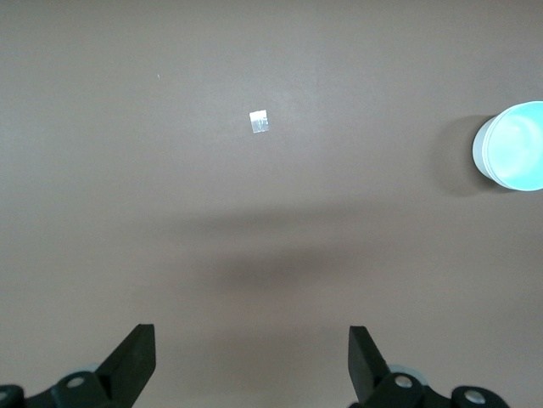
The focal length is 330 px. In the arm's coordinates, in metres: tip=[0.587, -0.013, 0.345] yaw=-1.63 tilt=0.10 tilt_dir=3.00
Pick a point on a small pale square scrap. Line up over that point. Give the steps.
Small pale square scrap: at (261, 122)
Going straight down, the gripper lands at: (269, 205)
Gap right in the image: about -0.009 m
Gap up in the image: about 0.125 m
Image right, in the arm's axes = (cos(yaw), sin(yaw)) = (cos(-1.63), sin(-1.63)) = (-0.059, -0.998)
Image up, in the arm's axes = (-sin(yaw), cos(yaw)) = (0.998, -0.059)
Move = gap right * image right + gap up * image up = -0.009 * (-0.059, -0.998) + 0.125 * (0.998, -0.059) = (0.125, 0.002) m
New position = tip + move = (0.587, -0.013) + (0.125, 0.002) = (0.712, -0.011) m
Distance to move = sqrt(0.125^2 + 0.002^2) = 0.125 m
Lined up before moving (within 0.02 m)? 0.125 >= 0.02, so no
